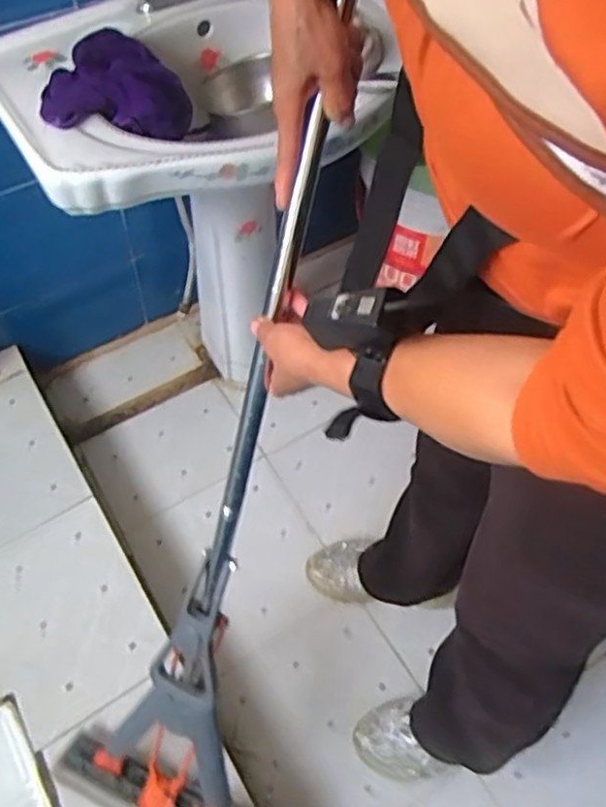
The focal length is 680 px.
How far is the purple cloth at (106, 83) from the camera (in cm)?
86.1
